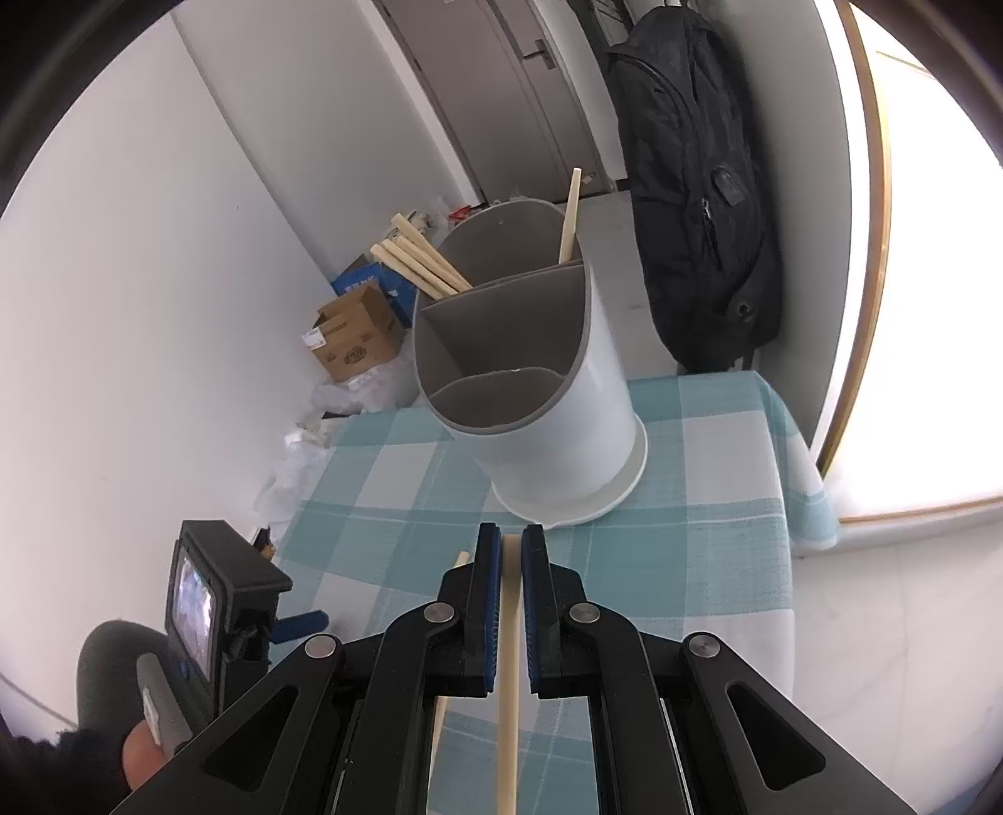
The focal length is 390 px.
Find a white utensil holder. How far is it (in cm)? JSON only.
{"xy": [552, 433], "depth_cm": 18.5}
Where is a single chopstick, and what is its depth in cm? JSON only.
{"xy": [508, 721], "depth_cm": 10.2}
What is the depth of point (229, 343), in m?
0.90
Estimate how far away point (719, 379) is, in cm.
27.7
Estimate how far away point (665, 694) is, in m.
0.06
